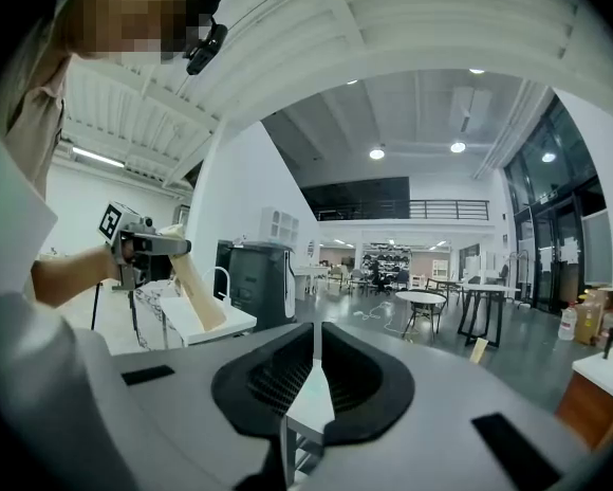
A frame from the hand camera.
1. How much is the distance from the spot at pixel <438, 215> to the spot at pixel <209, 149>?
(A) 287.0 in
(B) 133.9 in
(A) 287.0 in
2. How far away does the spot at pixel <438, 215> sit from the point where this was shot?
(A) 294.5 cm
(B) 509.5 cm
(B) 509.5 cm
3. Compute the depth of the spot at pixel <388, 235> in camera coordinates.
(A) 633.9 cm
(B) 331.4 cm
(A) 633.9 cm
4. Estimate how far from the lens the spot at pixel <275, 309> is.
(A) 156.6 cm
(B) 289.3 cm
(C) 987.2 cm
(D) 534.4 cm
(A) 156.6 cm
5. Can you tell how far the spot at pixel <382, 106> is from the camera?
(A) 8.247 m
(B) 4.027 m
(B) 4.027 m
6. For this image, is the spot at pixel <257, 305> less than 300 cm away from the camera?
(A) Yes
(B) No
(A) Yes
